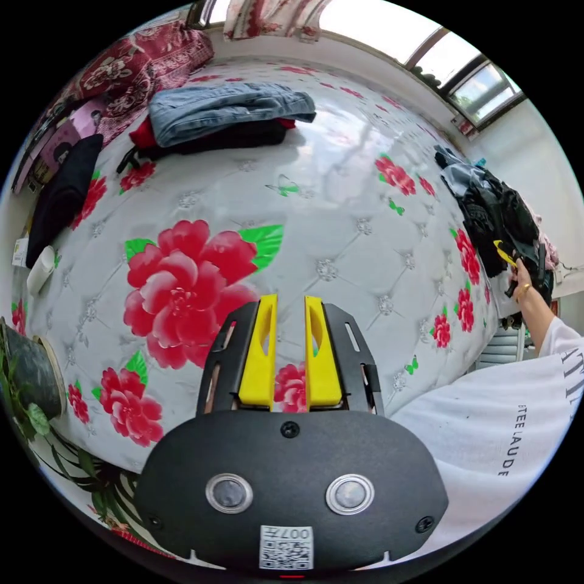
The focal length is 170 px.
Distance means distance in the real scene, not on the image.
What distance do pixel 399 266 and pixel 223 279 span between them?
0.28m

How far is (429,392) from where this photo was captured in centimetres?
23.4

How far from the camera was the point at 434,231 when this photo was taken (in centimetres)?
31.5

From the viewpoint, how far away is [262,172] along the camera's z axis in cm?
22.9

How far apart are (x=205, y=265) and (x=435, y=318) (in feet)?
1.32

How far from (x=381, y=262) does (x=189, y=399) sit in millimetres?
334

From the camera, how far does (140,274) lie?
0.17m

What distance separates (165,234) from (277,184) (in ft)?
0.58

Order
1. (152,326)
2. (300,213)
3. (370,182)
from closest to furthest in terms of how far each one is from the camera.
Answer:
1. (152,326)
2. (300,213)
3. (370,182)

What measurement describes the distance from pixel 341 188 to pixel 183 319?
12.42 inches

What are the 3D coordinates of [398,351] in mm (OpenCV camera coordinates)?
(168, 86, 236)

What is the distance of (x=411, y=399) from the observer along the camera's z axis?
226 millimetres

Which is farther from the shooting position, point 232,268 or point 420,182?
point 420,182

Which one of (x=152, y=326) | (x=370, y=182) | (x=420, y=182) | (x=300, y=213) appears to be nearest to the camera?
(x=152, y=326)

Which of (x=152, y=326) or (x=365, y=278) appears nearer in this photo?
(x=152, y=326)

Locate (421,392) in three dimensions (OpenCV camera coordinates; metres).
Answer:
(0.235, 0.174, 0.234)

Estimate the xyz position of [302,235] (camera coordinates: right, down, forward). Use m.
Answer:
(0.012, -0.084, 0.225)

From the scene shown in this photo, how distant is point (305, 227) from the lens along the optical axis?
228mm

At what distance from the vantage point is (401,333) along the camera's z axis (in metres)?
0.24

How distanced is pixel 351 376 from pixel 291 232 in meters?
0.20

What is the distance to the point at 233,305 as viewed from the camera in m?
0.19

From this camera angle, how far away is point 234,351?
0.08 metres
